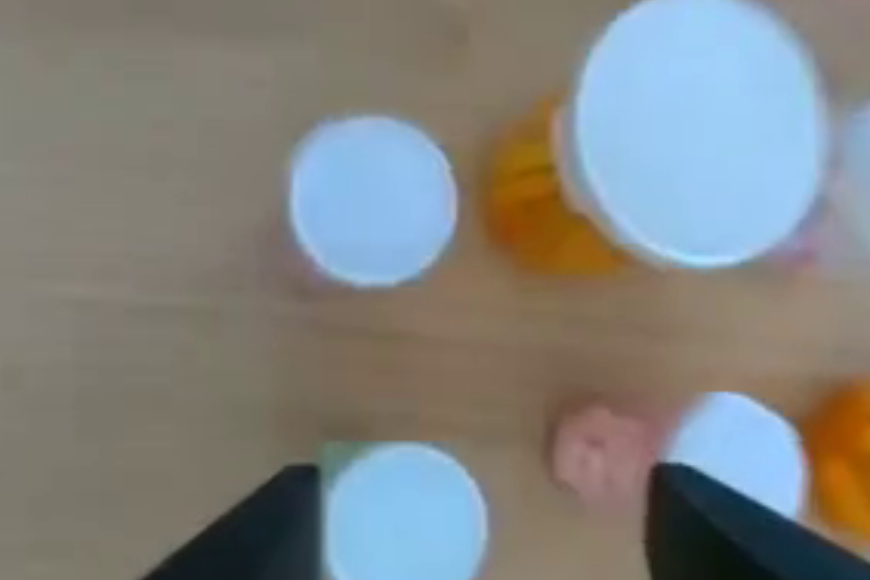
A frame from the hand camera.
Q: Tell me if one of the bottles is wider than 90 mm. Return a boolean.
A: false
Q: Estimate the camera's range to the bottles. Answer in a sentence.
A: From where the picture was taken, the bottles are about 154 mm away.
